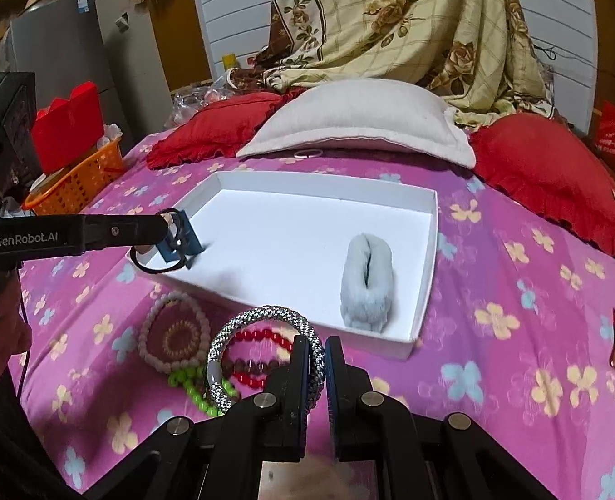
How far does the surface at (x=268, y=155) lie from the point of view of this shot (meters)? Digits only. 0.531
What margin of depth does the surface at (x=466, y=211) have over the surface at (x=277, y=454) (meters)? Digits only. 0.267
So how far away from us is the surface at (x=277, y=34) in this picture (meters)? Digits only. 0.829
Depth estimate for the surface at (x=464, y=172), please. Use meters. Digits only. 0.389
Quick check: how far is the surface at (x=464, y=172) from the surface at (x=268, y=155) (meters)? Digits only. 0.363
